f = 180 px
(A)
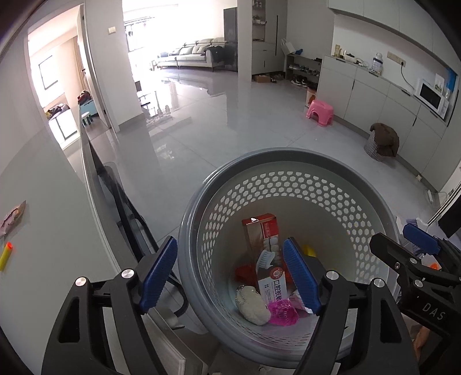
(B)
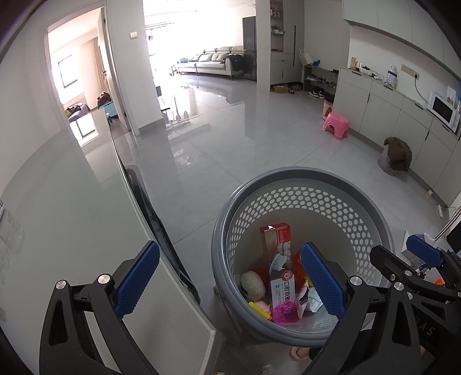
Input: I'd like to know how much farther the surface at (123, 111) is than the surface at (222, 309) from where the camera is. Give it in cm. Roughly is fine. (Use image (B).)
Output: around 118cm
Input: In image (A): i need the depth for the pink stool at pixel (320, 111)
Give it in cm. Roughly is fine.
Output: around 165cm
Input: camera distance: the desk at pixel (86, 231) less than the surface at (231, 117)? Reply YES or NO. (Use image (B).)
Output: YES
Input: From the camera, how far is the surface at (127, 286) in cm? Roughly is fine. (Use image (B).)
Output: around 6cm
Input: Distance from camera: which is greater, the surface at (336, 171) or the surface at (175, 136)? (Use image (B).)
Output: the surface at (175, 136)
